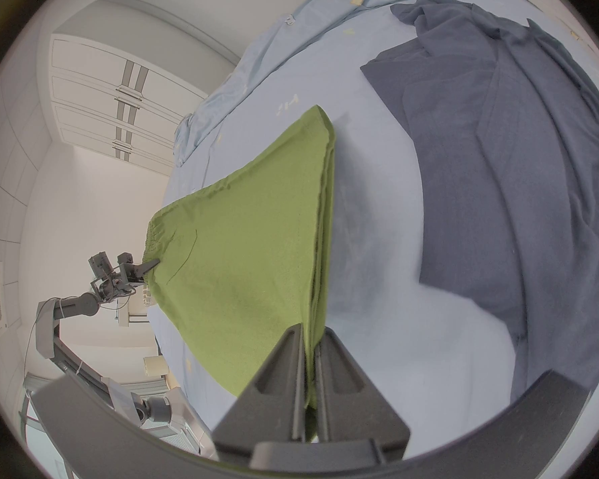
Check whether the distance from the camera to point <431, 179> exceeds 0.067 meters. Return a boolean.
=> True
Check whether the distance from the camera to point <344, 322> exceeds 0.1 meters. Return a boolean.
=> True
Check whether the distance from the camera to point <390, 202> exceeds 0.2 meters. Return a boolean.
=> False
